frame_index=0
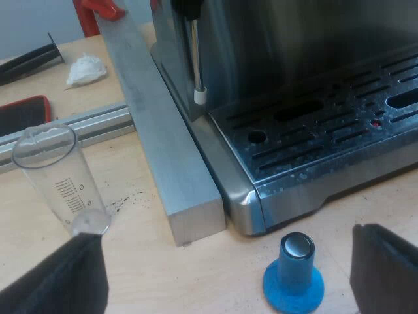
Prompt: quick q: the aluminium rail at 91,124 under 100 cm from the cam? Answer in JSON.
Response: {"estimate": true}

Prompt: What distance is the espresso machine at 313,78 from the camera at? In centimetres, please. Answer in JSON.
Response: {"estimate_cm": 44.6}

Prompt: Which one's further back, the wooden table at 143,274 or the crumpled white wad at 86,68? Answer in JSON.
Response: {"estimate": "crumpled white wad"}

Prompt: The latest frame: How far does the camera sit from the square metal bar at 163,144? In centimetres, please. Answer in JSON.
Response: {"estimate_cm": 40.6}

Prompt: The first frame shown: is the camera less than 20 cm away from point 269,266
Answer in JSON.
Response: {"estimate": false}

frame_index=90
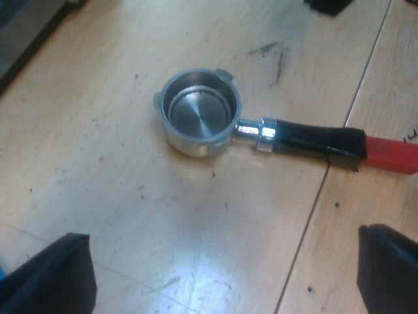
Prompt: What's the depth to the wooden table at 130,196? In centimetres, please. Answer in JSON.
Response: {"estimate_cm": 29.1}

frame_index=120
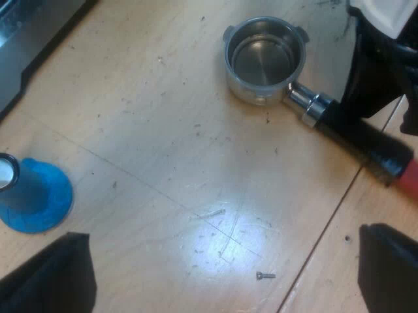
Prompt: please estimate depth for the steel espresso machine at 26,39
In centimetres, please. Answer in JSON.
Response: {"estimate_cm": 27.4}

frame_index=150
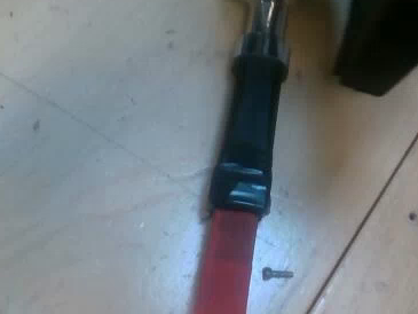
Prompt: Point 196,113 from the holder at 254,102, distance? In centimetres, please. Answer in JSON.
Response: {"estimate_cm": 3.2}

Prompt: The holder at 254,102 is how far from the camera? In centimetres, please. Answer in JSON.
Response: {"estimate_cm": 30.7}

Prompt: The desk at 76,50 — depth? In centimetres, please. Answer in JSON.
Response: {"estimate_cm": 32.8}

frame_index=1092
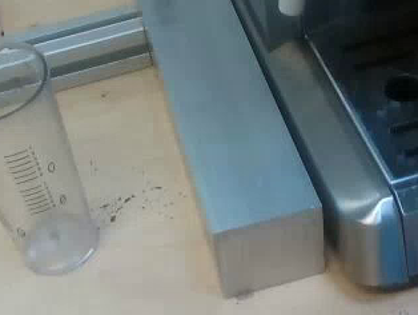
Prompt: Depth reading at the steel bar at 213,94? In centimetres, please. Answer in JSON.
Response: {"estimate_cm": 41.5}

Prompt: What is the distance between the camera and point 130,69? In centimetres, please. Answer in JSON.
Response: {"estimate_cm": 51.7}

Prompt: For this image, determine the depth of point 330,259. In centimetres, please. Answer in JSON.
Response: {"estimate_cm": 39.4}

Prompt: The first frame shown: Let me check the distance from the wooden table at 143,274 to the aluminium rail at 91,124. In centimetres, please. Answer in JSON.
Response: {"estimate_cm": 20.5}

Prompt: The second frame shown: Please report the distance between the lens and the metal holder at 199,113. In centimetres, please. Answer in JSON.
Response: {"estimate_cm": 30.6}

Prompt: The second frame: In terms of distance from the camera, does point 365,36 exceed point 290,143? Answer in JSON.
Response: {"estimate": true}

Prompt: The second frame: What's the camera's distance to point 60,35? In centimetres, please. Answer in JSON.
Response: {"estimate_cm": 33.6}

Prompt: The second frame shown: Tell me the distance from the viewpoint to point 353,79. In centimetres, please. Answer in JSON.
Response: {"estimate_cm": 36.6}

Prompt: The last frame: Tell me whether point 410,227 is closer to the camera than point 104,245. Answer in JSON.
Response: {"estimate": true}

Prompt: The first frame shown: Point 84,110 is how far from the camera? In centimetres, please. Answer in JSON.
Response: {"estimate_cm": 53.6}

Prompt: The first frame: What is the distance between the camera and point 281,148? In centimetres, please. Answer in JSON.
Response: {"estimate_cm": 37.7}

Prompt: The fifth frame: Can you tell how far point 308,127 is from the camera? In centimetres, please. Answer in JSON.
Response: {"estimate_cm": 38.7}

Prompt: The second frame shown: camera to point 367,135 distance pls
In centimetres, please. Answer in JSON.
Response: {"estimate_cm": 34.3}

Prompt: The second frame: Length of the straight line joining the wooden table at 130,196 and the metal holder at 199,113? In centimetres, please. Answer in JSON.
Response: {"estimate_cm": 8.2}

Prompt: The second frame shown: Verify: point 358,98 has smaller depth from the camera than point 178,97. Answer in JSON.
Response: {"estimate": false}

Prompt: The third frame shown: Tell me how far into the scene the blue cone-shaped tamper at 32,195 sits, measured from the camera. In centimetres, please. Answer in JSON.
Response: {"estimate_cm": 24.3}

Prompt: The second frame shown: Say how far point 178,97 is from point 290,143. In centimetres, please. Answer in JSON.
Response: {"estimate_cm": 9.3}

